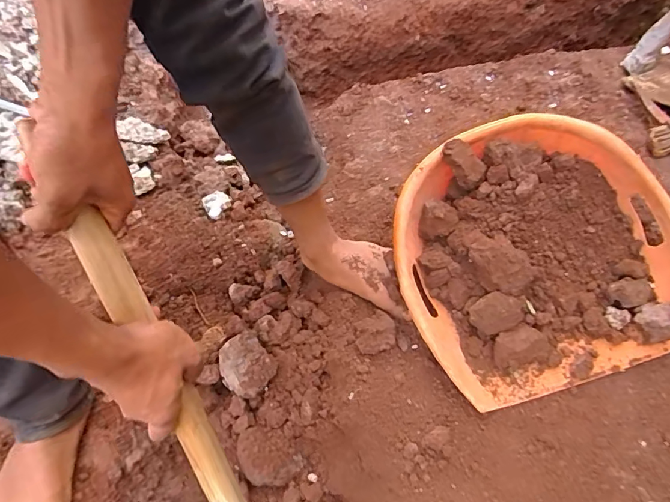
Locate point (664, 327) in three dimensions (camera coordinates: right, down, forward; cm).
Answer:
(46.5, 10.9, 57.4)

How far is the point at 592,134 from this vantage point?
0.642m

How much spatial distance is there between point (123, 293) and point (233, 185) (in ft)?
2.323

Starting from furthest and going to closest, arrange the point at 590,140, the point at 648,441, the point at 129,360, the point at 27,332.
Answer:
the point at 590,140 → the point at 648,441 → the point at 129,360 → the point at 27,332

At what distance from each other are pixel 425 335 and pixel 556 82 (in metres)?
0.812

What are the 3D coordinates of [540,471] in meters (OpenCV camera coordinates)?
(0.262, 0.280, 0.537)

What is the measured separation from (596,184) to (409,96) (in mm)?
539

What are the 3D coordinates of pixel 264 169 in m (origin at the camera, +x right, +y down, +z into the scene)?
(-0.090, -0.107, 0.603)

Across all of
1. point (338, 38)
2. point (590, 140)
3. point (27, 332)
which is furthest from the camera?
point (338, 38)

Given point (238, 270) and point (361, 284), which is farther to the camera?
point (238, 270)

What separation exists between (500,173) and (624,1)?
3.871ft

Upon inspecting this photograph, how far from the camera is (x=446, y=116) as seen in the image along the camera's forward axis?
1.033 m

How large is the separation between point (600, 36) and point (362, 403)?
1466 mm

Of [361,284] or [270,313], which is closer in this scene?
[361,284]

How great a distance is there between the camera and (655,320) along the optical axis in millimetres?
582

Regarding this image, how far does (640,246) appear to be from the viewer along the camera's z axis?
64.9cm

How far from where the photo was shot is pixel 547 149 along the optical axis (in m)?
0.722

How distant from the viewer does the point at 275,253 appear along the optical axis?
89.6 cm

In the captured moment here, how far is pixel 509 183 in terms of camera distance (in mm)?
665

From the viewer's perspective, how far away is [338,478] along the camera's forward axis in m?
0.675

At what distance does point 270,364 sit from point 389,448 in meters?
0.231

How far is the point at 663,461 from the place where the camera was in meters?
0.527
